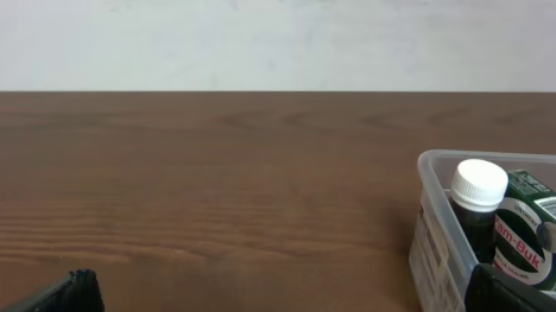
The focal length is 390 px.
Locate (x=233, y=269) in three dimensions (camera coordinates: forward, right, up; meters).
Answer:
(0.313, -0.036, -0.092)

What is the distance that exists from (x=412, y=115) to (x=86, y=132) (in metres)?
0.449

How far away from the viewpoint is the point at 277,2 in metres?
0.545

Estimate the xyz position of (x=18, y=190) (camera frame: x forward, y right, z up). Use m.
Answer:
(0.391, -0.266, -0.035)

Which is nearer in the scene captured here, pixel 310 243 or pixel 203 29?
pixel 310 243

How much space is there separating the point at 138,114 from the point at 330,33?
0.303 m

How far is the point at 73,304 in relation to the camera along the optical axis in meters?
0.084

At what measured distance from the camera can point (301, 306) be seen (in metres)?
0.285

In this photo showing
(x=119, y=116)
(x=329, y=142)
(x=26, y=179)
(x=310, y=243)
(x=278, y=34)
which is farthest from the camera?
(x=278, y=34)

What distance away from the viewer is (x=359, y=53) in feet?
1.939

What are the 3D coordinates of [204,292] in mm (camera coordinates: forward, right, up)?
(293, -56, -103)

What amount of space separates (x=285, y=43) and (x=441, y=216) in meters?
0.415

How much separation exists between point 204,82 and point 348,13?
0.241 meters

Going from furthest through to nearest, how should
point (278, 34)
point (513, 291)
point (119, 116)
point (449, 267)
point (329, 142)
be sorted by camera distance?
point (278, 34) > point (119, 116) > point (329, 142) > point (449, 267) > point (513, 291)

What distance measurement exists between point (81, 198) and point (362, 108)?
0.391m

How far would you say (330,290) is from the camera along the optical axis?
0.978 feet

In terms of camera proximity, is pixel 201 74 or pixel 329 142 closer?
pixel 329 142

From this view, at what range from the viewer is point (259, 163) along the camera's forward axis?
44.4 centimetres

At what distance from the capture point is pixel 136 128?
1.666 ft

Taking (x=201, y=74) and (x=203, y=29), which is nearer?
(x=203, y=29)

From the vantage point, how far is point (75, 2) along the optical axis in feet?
1.748

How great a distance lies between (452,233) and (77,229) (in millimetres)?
308

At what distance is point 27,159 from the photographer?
1.442 ft
